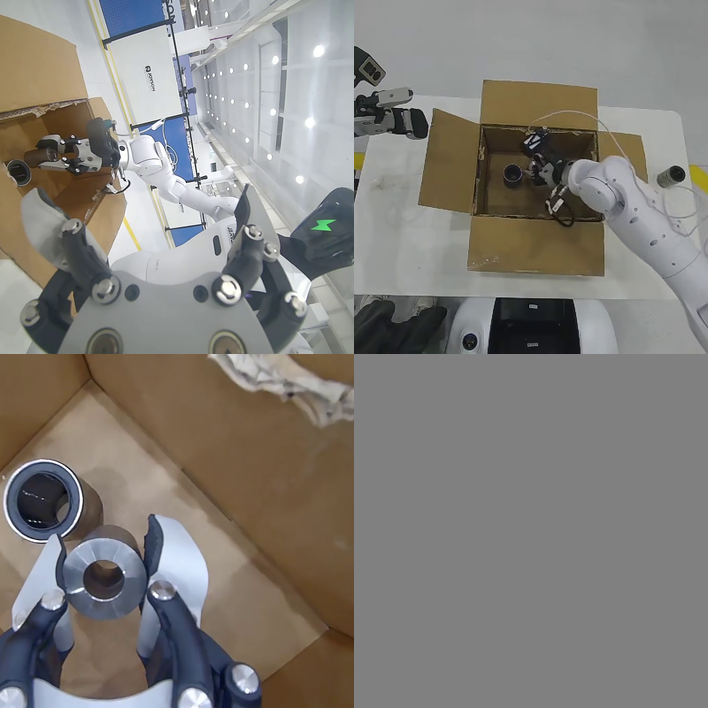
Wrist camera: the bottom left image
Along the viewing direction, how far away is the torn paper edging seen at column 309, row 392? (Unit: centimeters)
Maybe 7.3 centimeters.
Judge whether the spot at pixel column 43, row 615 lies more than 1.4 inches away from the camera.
Yes
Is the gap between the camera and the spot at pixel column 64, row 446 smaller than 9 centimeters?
No
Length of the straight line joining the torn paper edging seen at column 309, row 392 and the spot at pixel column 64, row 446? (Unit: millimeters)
The distance is about 190 millimeters.
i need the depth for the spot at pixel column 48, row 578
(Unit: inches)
Somewhere near 3.3 inches.
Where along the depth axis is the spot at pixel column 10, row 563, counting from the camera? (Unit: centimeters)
About 19.3 centimeters from the camera.
